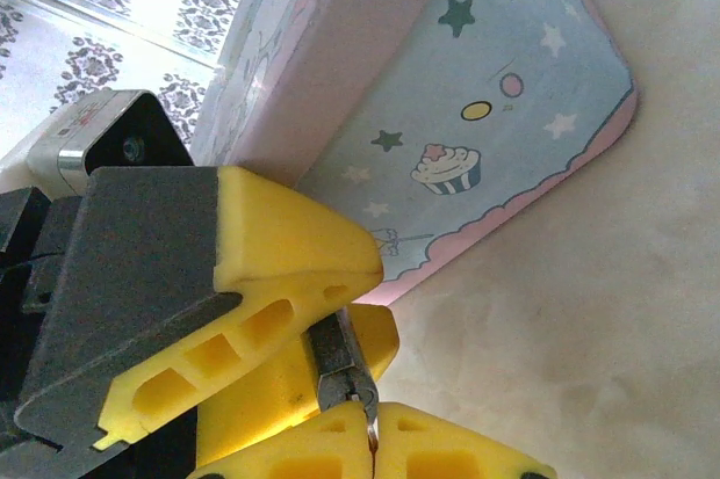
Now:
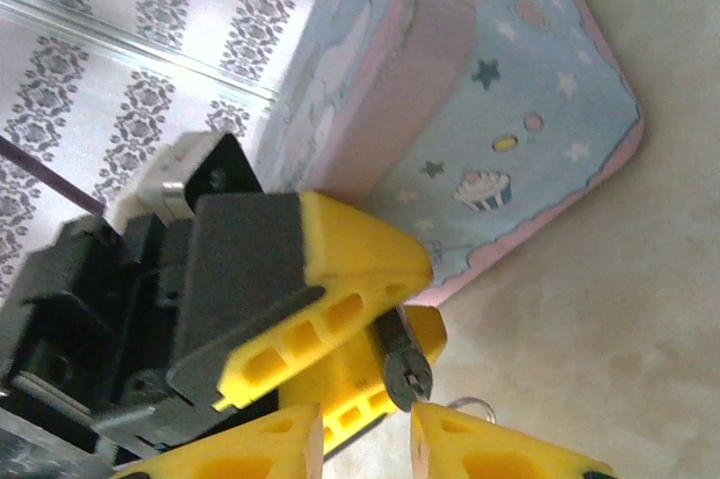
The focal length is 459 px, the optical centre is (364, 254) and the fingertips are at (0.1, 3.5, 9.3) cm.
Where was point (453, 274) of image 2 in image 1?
[410, 268]
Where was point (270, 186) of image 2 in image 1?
[202, 159]
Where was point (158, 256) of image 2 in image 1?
[35, 244]
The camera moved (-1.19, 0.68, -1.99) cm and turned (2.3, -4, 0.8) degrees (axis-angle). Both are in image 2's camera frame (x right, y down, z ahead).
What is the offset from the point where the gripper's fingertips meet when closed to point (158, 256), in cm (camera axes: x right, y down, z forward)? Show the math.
In image 1: (35, 244)
Lens distortion: small
Without the rotation = (35, 244) rotated by (-2.3, 4, -0.8) degrees = (81, 267)
Parallax in x = 81 − 158 = -77 px
Pixels from centre = 81 − 364 = -283 px
Depth = (focal length × move right − pixels from centre × move ahead) ÷ parallax = (459 × (-1.19) − (-283) × (-1.99)) ÷ (-77) = (-546.21 − 563.17) ÷ (-77) = -1109.38 ÷ (-77) = 14.4 cm
Right of the camera = (x − centre x) × depth ÷ focal length = (158 − 364) × 14.4 ÷ 459 = -6.5 cm
Down from the camera = (y − centre y) × depth ÷ focal length = (256 − 254) × 14.4 ÷ 459 = 0.1 cm
From the fingertips = (right, down, depth) − fingertips = (-6.5, 0.1, 14.4) − (0.1, 3.5, 9.3) = (-6.6, -3.4, 5.1) cm
Between the fingers? no
